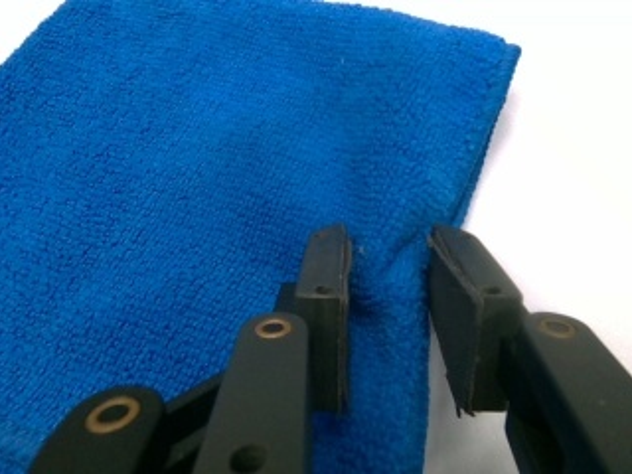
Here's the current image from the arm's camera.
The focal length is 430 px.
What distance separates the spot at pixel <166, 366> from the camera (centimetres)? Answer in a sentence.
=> Seen from the camera, the spot at pixel <166, 366> lies at a depth of 9.5 centimeters.
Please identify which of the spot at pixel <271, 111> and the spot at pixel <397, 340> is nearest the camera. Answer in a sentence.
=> Of the spot at pixel <271, 111> and the spot at pixel <397, 340>, the shallower in depth is the spot at pixel <397, 340>.
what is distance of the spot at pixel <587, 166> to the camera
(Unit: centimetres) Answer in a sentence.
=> The range from the camera to the spot at pixel <587, 166> is 12.2 centimeters.
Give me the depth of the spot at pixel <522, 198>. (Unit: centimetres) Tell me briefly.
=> The depth of the spot at pixel <522, 198> is 12.1 centimeters.
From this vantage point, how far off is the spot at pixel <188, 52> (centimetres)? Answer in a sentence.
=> Looking through the camera, the spot at pixel <188, 52> is about 13.6 centimeters away.
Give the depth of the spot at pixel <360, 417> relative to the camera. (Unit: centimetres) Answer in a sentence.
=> The z-distance from the camera to the spot at pixel <360, 417> is 8.4 centimeters.
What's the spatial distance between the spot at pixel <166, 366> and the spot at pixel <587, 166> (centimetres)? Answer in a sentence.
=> In the real scene, the spot at pixel <166, 366> and the spot at pixel <587, 166> are separated by 12.6 centimeters, point to point.
